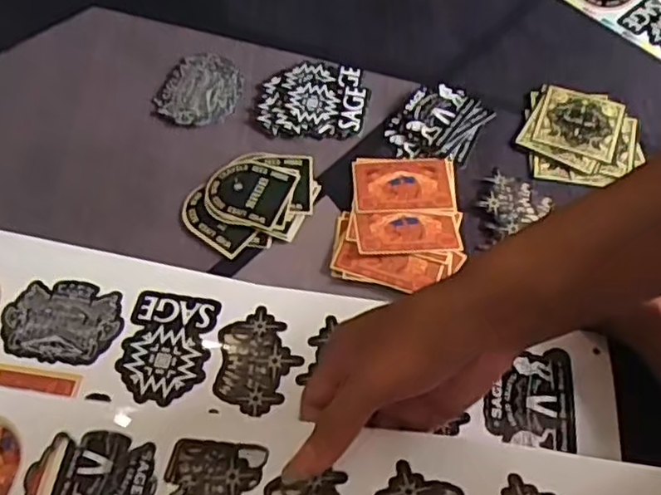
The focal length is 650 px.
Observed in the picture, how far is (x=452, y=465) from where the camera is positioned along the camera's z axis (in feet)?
1.126

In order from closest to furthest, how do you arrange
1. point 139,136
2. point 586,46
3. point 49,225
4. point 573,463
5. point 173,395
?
point 573,463, point 173,395, point 49,225, point 139,136, point 586,46

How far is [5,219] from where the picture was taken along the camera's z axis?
49.6 centimetres

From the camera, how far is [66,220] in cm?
50.6

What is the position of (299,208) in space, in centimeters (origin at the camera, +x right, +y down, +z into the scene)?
(-2.5, -3.1, 51.7)

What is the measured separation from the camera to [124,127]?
1.841 ft

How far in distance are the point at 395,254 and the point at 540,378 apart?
0.137 metres

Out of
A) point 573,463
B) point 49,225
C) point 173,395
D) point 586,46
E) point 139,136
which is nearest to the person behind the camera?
point 573,463

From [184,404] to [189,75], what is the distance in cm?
31.5

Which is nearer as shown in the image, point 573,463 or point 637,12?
point 573,463

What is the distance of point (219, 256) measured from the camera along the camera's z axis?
0.499 metres

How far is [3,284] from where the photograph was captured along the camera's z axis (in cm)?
44.5

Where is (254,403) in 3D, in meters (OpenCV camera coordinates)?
(-0.047, 0.096, 0.404)

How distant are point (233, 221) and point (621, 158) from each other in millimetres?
323

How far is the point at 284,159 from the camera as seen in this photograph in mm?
542

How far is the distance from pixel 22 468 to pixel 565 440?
0.323 metres

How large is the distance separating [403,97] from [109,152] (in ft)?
0.855

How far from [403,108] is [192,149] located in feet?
0.607

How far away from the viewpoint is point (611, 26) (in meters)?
0.627

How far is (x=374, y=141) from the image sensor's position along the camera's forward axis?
21.93 inches

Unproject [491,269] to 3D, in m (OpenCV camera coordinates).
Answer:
(0.080, 0.011, 0.326)

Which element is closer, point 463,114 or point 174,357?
point 174,357

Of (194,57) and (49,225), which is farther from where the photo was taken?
(194,57)
